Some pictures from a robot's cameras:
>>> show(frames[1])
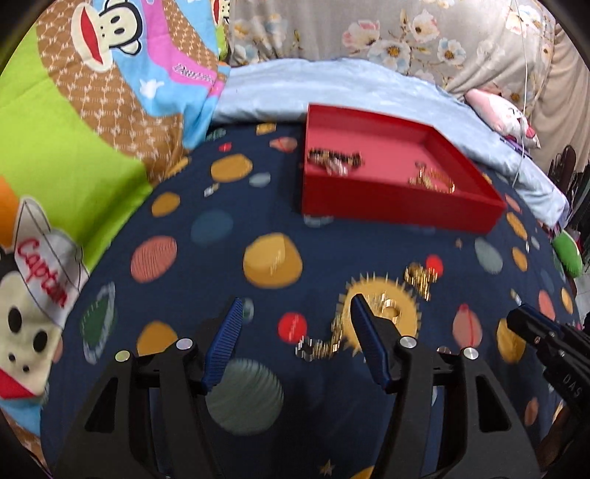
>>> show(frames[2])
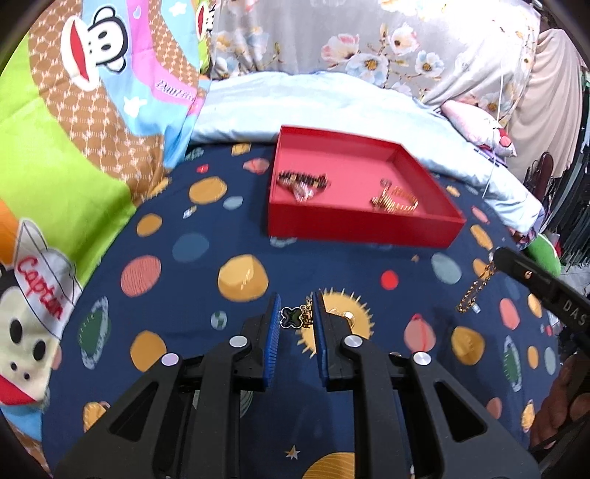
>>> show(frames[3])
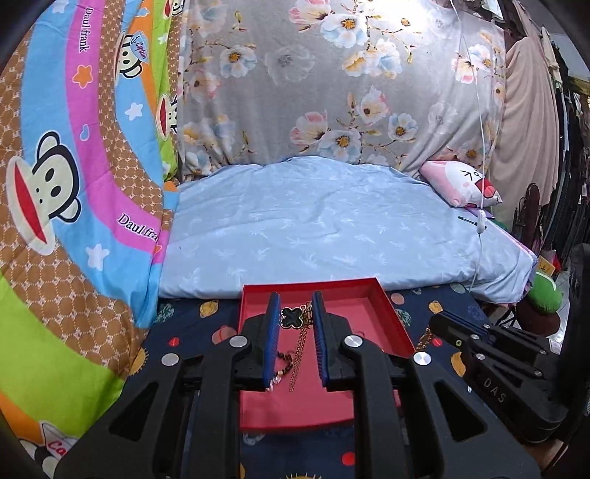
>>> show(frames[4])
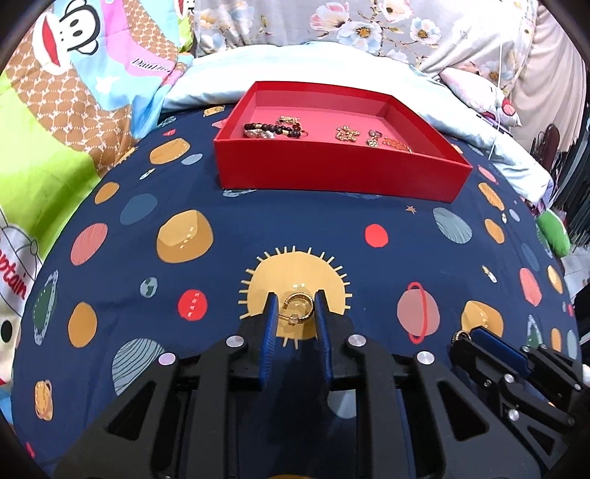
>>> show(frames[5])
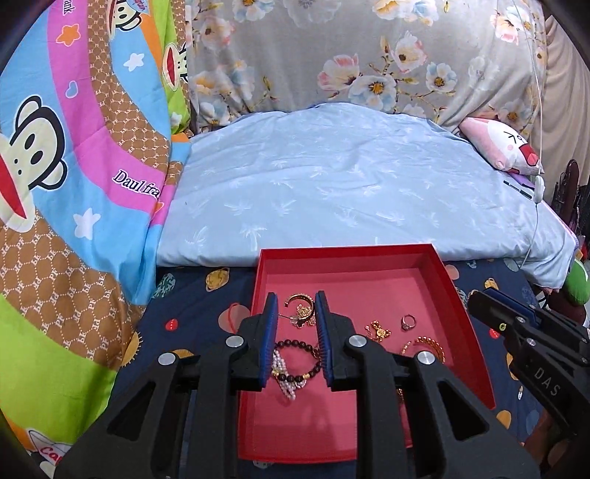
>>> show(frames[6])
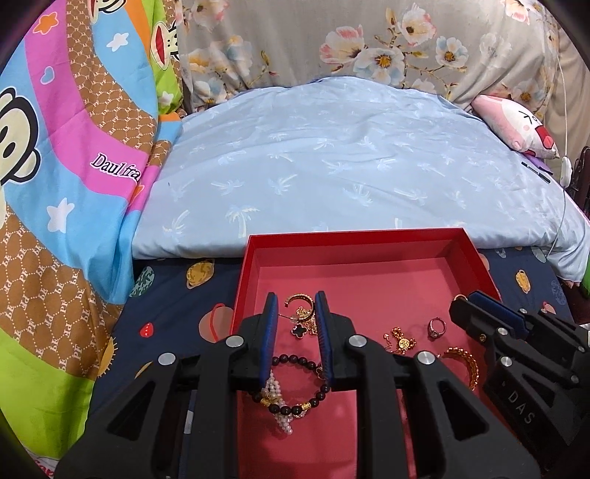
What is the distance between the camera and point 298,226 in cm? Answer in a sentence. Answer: The camera sees point 298,226 at a depth of 25.0 centimetres.
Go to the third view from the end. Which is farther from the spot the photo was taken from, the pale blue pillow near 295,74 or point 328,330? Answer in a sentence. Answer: Of the two, the pale blue pillow near 295,74 and point 328,330, the farther is the pale blue pillow near 295,74.
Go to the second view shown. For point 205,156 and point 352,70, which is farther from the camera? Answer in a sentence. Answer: Between point 352,70 and point 205,156, the one that lies farther from the camera is point 352,70.
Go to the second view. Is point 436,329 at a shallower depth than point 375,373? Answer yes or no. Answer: No.
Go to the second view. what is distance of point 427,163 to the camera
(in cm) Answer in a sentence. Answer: The depth of point 427,163 is 41.8 centimetres.
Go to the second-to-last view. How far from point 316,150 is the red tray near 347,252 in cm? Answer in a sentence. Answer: In the real scene, the red tray near 347,252 and point 316,150 are separated by 39.1 centimetres, point to point.
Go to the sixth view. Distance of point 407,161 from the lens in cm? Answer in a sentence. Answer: Seen from the camera, point 407,161 lies at a depth of 34.6 centimetres.
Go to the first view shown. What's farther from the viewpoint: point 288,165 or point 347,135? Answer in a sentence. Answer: Out of point 288,165 and point 347,135, the one further from the camera is point 347,135.
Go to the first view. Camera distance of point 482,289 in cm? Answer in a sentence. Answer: Point 482,289 sits 16.1 centimetres from the camera.
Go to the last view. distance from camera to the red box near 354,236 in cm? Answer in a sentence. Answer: The red box near 354,236 appears at a camera distance of 21.8 centimetres.
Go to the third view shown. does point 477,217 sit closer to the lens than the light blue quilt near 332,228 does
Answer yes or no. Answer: No.
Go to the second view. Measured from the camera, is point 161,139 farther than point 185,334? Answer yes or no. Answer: Yes.
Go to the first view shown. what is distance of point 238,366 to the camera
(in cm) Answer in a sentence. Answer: Measured from the camera, point 238,366 is 12.2 centimetres away.
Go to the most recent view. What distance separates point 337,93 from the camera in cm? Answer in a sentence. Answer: From the lens, point 337,93 is about 70.2 centimetres away.
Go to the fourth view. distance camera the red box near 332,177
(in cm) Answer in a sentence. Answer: The distance from the camera to the red box near 332,177 is 18.2 centimetres.
